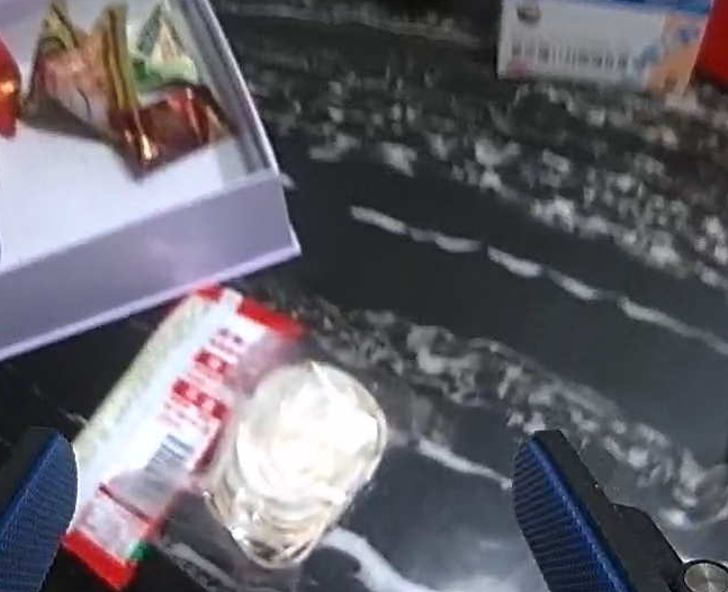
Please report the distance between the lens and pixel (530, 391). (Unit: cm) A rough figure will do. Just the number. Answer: 28
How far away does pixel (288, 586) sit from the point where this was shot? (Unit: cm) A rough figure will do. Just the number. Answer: 25
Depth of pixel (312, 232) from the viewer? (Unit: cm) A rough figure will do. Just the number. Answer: 33
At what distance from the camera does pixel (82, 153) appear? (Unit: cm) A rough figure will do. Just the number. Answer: 36
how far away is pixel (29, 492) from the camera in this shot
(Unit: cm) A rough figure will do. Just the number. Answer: 9
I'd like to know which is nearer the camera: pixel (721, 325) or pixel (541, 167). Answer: pixel (721, 325)
